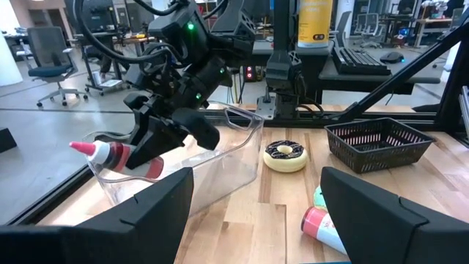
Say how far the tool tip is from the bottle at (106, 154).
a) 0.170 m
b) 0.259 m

b

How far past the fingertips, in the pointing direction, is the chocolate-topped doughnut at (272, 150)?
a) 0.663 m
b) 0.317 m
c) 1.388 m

b

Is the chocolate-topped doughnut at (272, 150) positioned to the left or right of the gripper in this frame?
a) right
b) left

a

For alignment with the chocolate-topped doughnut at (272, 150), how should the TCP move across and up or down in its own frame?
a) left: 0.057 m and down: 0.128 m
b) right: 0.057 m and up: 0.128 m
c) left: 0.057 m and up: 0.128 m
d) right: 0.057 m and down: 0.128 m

d

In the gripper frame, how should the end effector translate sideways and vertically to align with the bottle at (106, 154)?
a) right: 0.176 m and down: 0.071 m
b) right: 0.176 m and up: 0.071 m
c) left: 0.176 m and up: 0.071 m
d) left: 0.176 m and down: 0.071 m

d

